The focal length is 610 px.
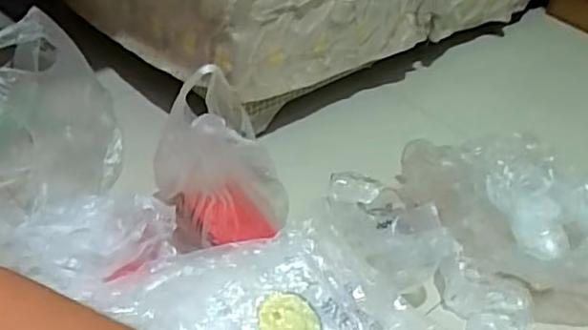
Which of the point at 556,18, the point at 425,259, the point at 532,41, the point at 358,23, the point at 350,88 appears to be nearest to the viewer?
the point at 425,259

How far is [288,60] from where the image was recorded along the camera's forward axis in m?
1.15

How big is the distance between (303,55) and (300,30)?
5.8 centimetres

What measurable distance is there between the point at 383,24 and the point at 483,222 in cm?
49.8

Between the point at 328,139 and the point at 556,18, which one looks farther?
the point at 556,18

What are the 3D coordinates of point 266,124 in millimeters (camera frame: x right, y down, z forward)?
(-55, -82, 1229)

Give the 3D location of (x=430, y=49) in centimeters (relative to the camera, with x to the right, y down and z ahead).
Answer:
(32.8, -27.9, 145.9)

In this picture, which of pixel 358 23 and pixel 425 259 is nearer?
pixel 425 259

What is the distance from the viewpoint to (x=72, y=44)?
1090 mm

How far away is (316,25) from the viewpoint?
1.15m

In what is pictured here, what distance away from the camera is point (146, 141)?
1127 mm

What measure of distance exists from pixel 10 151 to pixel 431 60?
981 millimetres

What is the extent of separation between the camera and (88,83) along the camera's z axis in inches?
44.96

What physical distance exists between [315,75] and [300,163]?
19.0 centimetres

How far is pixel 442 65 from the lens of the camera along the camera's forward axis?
1.47m

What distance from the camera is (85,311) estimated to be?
264mm

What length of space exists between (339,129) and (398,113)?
153 millimetres

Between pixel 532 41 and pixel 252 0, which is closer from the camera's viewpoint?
pixel 252 0

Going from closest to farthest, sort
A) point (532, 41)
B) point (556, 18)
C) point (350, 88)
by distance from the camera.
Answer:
point (350, 88) < point (532, 41) < point (556, 18)

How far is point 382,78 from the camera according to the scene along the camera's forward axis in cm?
139.5

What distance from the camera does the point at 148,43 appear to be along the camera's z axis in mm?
1280

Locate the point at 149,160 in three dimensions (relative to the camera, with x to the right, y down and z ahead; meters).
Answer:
(-0.271, -0.008, 1.134)

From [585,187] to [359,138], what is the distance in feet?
1.72
